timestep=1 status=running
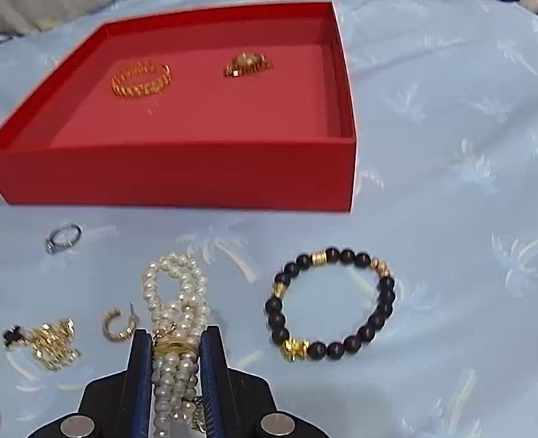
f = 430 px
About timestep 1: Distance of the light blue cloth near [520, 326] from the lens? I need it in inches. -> 7.2 inches
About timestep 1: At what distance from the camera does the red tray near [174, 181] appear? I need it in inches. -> 9.5 inches
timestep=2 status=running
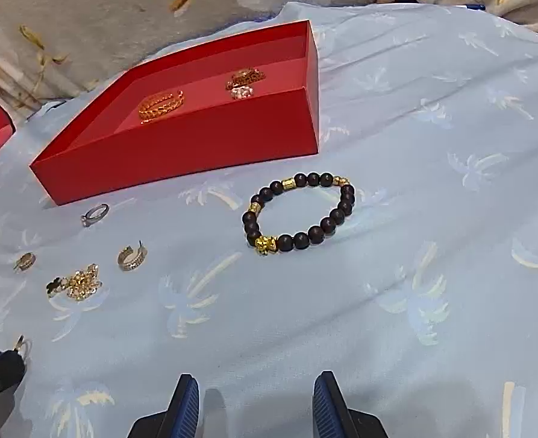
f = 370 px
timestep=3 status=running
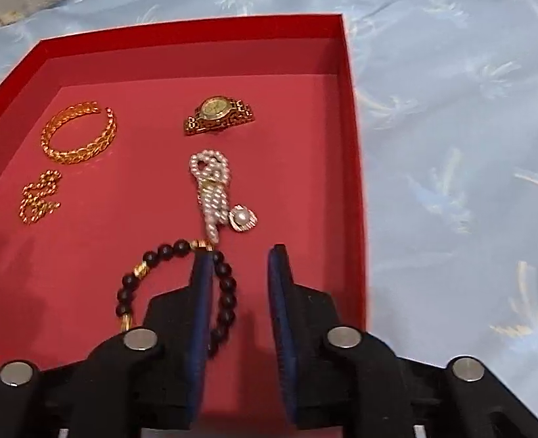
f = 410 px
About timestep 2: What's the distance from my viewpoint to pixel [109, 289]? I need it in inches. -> 7.8 inches
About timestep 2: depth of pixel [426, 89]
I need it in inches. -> 12.1 inches
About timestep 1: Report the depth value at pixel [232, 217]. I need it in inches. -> 9.8 inches
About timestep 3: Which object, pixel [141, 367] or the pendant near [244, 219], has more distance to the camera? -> the pendant near [244, 219]
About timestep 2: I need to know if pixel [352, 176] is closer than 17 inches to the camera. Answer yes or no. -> yes
